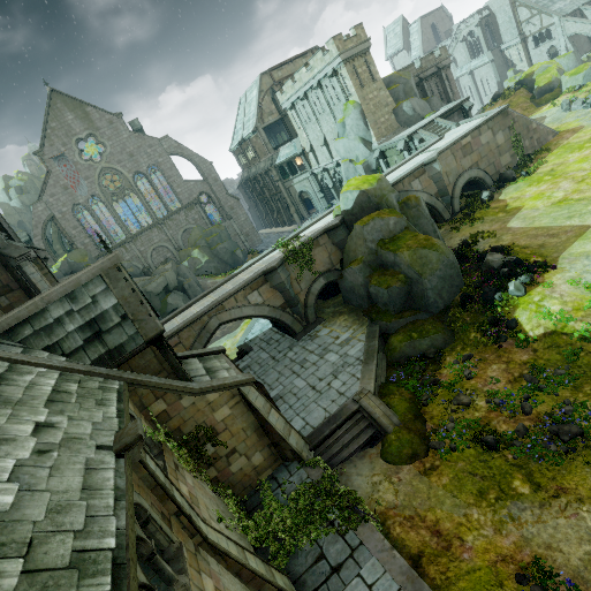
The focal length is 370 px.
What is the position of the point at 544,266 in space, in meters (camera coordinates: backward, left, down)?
(-17.58, -11.26, -1.37)

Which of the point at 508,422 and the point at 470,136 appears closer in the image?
the point at 508,422

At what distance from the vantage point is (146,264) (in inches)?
1957

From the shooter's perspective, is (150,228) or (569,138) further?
(150,228)

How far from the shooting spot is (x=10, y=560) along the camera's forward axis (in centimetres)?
466

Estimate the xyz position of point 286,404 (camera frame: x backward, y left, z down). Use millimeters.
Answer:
(-18460, 520, 5340)

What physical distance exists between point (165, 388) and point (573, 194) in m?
24.8

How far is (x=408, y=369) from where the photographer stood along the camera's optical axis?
18356mm

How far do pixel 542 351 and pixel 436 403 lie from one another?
450 cm

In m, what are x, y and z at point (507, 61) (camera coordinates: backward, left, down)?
(-64.11, -36.22, -40.37)

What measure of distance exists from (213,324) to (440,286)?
12.5m

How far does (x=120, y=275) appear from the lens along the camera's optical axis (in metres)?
13.2

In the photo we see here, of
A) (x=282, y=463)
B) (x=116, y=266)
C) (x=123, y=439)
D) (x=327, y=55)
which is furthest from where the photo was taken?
(x=327, y=55)

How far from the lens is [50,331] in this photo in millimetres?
12374

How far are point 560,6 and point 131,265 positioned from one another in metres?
75.1

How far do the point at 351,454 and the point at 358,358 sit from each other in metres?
4.95

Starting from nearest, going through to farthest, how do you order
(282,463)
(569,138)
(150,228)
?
(282,463), (569,138), (150,228)

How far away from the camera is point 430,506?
12.3 m

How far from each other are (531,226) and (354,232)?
986 centimetres

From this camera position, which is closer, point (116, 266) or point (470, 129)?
point (116, 266)

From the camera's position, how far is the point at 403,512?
40.8 ft

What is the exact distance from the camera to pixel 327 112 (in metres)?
40.9

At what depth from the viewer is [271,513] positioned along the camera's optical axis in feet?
43.8
